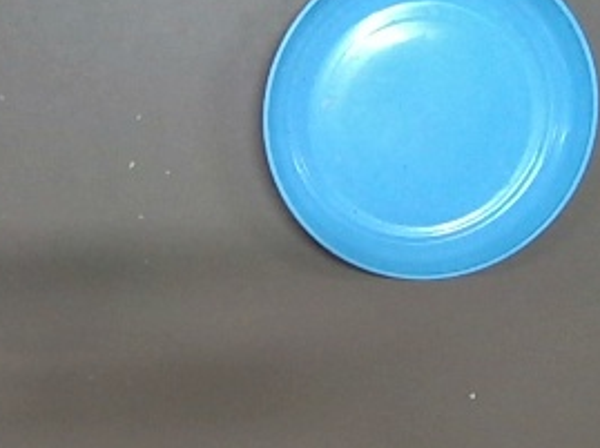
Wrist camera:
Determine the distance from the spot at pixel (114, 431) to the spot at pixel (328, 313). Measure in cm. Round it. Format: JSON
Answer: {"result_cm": 16}
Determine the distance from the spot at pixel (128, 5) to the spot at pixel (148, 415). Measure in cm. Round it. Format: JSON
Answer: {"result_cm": 27}
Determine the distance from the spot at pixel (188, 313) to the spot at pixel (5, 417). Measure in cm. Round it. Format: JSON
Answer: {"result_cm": 14}
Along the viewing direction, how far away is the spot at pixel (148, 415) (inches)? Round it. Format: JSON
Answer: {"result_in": 22}
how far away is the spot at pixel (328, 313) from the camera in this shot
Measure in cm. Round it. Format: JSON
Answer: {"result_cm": 57}
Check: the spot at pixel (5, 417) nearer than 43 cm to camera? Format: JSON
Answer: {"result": false}
